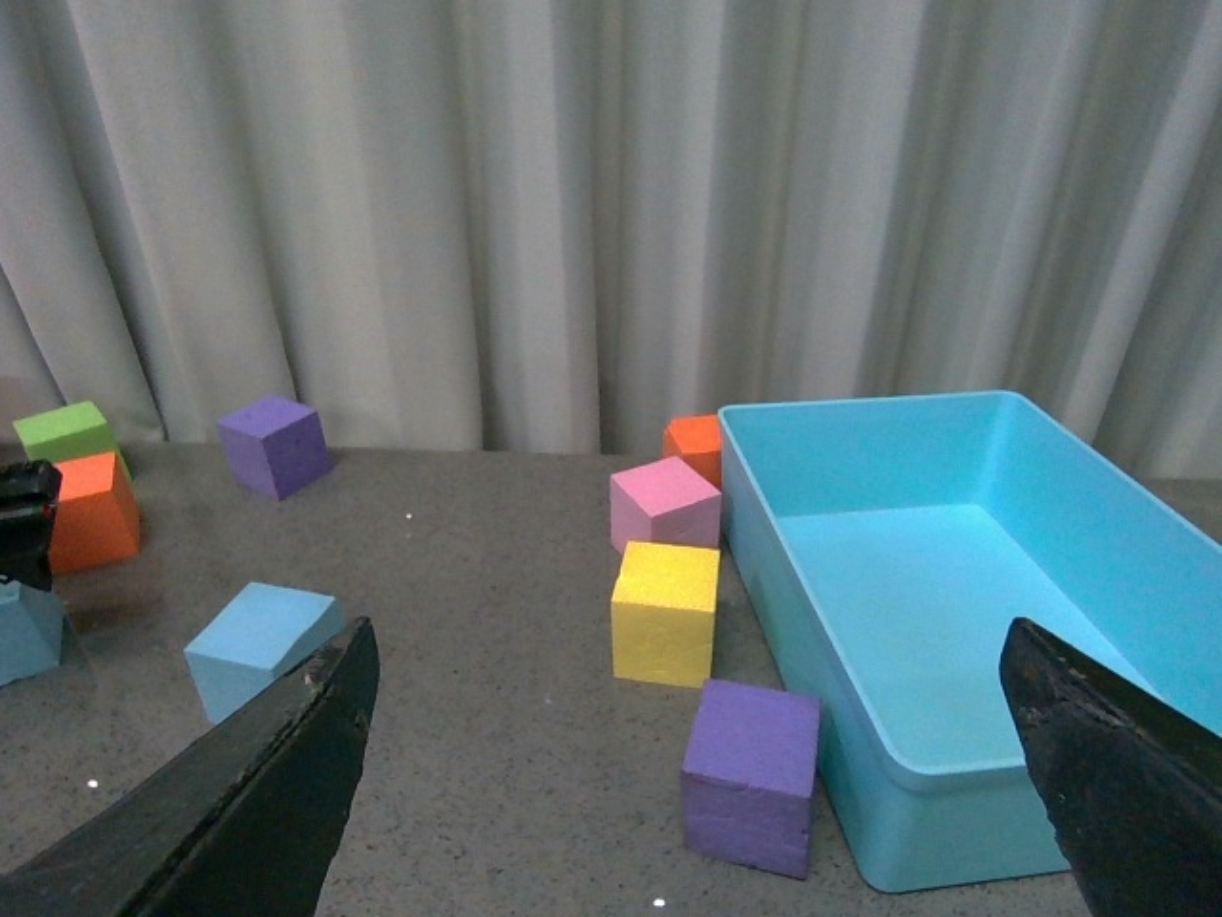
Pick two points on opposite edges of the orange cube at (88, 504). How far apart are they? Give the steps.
True size: about 8.2 cm
Opposite edges: (79, 459), (100, 564)
Apparent size = sqrt((100 - 79)^2 + (564 - 459)^2) = 107 px
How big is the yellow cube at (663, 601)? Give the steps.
True size: about 8.2 cm
Opposite edges: (657, 682), (668, 545)
Apparent size = sqrt((668 - 657)^2 + (682 - 545)^2) = 137 px
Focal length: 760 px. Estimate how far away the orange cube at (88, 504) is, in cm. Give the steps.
Distance = focal length * true size / apparent size = 760 * 8.2 / 107 = 58.2 cm
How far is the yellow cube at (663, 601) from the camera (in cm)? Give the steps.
Distance = focal length * true size / apparent size = 760 * 8.2 / 137 = 45.5 cm
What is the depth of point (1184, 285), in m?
0.64
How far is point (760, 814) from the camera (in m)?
0.34
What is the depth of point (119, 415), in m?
0.71
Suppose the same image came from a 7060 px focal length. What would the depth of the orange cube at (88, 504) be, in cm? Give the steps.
Distance = focal length * true size / apparent size = 7060 * 8.2 / 107 = 541.0 cm
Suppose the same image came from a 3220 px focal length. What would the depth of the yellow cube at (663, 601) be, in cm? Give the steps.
Distance = focal length * true size / apparent size = 3220 * 8.2 / 137 = 192.7 cm
